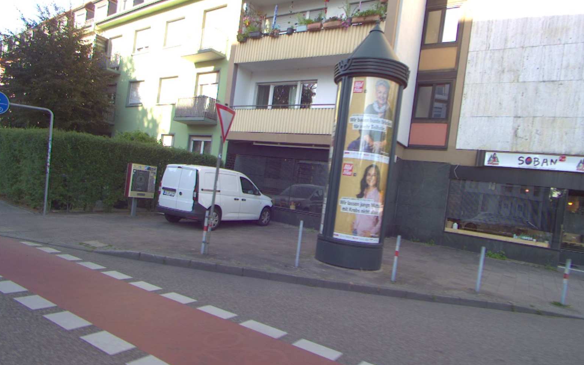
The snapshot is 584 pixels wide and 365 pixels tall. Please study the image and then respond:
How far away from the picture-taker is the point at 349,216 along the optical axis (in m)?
7.99

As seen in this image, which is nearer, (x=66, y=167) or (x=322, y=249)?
(x=322, y=249)

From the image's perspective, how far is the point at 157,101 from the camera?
66.2ft

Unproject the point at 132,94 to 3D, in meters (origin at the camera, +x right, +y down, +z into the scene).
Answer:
(-9.54, -5.05, 21.98)

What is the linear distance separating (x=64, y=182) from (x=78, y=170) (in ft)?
2.39

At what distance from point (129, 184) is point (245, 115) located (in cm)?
560

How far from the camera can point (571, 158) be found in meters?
11.9

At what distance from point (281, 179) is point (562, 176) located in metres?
10.3

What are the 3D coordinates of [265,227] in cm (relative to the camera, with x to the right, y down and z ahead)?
(-95, 155, 1310)

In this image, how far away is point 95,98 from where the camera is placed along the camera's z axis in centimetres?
2054

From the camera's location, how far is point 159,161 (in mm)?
13471

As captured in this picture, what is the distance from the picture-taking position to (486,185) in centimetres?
1321

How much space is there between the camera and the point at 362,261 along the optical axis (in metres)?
7.86

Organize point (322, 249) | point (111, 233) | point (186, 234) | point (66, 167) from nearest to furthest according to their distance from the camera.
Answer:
1. point (322, 249)
2. point (111, 233)
3. point (186, 234)
4. point (66, 167)

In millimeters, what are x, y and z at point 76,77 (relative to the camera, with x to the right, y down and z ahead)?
(-11708, -5467, 19945)

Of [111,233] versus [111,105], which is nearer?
[111,233]

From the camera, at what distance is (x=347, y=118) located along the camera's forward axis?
8.07 m

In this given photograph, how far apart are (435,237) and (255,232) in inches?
272

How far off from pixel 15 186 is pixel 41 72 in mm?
10147

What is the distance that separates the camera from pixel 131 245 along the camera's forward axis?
7984mm

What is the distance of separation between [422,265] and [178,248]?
6.28 m

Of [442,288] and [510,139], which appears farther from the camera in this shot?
[510,139]

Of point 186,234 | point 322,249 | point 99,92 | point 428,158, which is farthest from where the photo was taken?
point 99,92
